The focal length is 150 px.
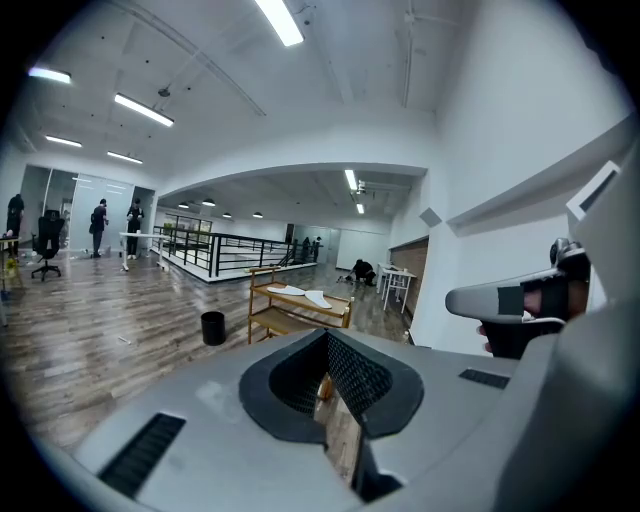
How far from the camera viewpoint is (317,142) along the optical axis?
1.852 meters

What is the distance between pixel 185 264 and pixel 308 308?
4010 millimetres

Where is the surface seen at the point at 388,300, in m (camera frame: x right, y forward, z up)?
(1.543, 3.357, -1.070)

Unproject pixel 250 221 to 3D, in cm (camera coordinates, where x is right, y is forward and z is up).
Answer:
(-278.8, 540.2, 130.5)

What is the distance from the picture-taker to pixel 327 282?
444.3 centimetres

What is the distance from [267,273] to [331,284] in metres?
1.876

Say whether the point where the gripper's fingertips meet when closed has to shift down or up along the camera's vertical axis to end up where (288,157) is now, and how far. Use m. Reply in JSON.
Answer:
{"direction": "up", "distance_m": 1.511}

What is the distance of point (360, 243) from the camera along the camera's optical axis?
236.39 inches

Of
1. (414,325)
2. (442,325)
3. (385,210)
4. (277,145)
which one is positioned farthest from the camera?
(385,210)

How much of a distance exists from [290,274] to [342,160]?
3.728 meters

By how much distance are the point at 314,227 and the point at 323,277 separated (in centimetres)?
213.6

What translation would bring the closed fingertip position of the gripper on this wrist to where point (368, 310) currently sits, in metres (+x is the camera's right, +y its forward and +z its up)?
(0.811, 2.495, -0.948)

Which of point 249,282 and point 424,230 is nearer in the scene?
point 424,230

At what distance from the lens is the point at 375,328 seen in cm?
195.2

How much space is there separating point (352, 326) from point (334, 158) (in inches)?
89.27

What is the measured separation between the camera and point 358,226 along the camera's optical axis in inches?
230.78

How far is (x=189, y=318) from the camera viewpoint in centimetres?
133.3

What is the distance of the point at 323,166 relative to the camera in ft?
6.277

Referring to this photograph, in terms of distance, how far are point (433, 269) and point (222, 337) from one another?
88.32 inches

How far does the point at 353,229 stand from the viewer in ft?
19.300

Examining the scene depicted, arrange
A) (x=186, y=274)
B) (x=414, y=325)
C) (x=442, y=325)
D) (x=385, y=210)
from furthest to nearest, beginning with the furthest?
(x=385, y=210) > (x=186, y=274) > (x=414, y=325) > (x=442, y=325)

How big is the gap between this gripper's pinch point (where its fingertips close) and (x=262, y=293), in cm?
92.8

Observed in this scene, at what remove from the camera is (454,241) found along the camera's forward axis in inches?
50.12

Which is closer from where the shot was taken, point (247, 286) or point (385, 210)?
point (247, 286)

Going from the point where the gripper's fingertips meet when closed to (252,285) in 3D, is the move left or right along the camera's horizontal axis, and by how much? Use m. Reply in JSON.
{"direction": "left", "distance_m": 0.494}

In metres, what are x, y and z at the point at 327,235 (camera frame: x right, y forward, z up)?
(0.166, 6.036, 0.806)

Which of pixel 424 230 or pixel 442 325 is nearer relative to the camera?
pixel 442 325
